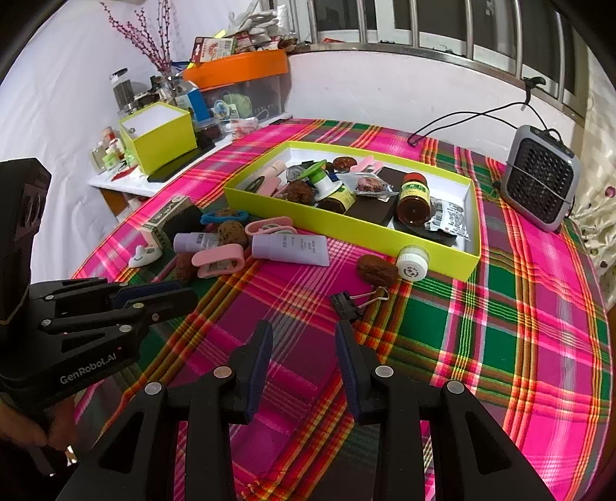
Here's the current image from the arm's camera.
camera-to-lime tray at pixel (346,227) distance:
8 inches
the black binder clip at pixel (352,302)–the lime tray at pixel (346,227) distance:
3 inches
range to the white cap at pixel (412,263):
7 inches
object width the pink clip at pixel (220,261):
1 inch
